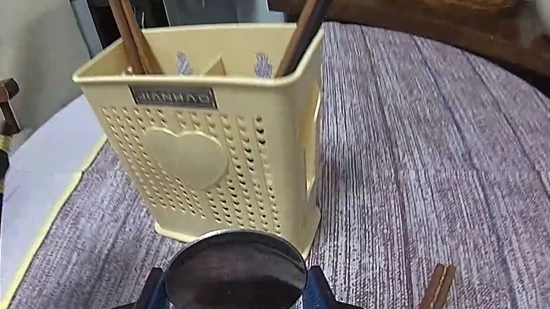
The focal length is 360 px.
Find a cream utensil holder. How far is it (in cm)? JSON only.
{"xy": [217, 143], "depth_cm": 19.4}
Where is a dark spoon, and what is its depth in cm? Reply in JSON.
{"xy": [233, 281], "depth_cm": 11.1}
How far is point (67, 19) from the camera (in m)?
0.899
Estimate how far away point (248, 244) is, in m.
0.113
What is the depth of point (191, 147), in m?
0.204
